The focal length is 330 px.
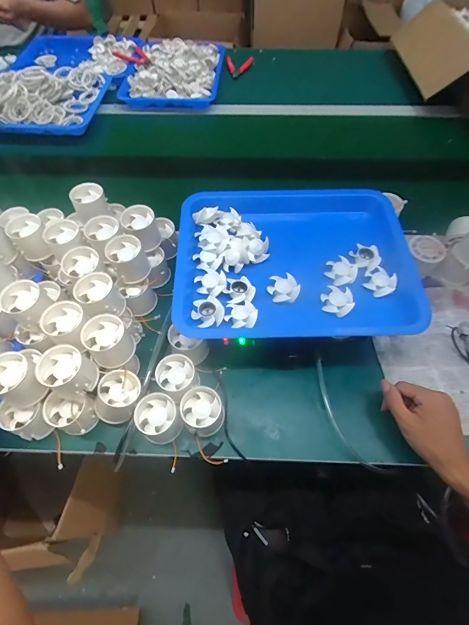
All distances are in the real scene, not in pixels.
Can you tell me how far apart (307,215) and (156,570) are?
1041mm

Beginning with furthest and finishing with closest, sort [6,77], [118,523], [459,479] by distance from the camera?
[118,523] → [6,77] → [459,479]

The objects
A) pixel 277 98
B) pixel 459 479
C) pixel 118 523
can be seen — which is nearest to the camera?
pixel 459 479

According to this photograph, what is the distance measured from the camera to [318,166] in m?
0.72

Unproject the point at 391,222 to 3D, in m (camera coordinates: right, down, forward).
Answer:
(0.250, -0.143, 0.519)

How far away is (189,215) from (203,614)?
1.05 meters

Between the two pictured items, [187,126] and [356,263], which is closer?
[356,263]

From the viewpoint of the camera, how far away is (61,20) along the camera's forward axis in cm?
108.5

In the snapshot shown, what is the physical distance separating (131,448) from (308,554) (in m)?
0.29

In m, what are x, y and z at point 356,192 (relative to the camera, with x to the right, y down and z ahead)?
(0.198, -0.194, 0.529)

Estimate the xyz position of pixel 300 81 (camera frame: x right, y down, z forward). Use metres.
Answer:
(0.216, -0.757, 1.068)

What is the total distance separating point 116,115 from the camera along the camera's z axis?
0.83m

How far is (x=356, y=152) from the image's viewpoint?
0.93 meters

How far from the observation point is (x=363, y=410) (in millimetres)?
454

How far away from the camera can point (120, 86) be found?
871mm

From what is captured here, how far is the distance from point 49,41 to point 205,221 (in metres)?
1.02

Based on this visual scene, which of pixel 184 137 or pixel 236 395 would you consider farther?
pixel 184 137

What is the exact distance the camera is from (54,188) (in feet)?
3.28

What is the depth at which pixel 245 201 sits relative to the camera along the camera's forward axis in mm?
527

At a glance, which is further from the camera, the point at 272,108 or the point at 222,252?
the point at 272,108

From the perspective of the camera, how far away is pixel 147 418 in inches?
16.18

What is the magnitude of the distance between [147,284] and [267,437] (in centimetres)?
28.1

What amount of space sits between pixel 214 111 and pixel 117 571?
1280 millimetres
